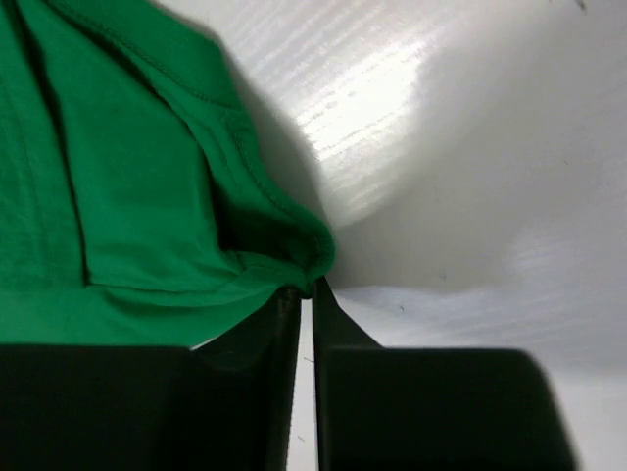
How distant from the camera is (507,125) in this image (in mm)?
99

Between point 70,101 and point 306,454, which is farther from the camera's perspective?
point 306,454

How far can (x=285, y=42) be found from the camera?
11.3 centimetres

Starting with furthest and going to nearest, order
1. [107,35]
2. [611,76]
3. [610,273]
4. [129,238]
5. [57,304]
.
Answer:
[57,304] → [129,238] → [107,35] → [610,273] → [611,76]

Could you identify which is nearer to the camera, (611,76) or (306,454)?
(611,76)

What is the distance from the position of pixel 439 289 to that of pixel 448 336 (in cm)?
2.1

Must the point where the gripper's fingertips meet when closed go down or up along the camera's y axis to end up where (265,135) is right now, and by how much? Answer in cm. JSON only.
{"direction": "up", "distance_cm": 5.2}

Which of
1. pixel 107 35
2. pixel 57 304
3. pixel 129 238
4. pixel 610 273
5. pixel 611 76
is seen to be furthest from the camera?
pixel 57 304

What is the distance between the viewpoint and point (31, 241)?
7.50 inches

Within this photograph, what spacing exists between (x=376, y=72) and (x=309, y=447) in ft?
0.64

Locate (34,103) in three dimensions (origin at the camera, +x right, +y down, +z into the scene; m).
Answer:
(-0.114, -0.051, 0.151)

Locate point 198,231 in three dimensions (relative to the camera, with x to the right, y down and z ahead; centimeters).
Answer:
(-4.8, -0.1, 14.7)

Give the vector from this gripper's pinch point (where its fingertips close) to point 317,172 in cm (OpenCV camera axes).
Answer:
(0.4, -3.9, -1.9)

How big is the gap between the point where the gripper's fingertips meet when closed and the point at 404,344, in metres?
0.05

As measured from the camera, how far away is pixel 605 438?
0.13 m

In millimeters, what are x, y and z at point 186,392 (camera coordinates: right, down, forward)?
(-12, 15, 35)

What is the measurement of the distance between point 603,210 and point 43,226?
8.85 inches

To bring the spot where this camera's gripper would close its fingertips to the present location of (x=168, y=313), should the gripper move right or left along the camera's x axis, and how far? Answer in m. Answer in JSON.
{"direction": "left", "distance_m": 0.065}

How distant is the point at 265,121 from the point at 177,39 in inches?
1.47

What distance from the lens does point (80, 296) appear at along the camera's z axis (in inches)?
7.81

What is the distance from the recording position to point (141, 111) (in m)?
0.14

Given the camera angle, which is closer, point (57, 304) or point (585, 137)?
point (585, 137)

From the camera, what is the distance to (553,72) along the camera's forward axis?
9.0cm

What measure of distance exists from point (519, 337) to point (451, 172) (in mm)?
62

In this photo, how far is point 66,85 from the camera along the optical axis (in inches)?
5.69

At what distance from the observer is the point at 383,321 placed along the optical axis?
150 mm

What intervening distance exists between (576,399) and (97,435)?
0.15m
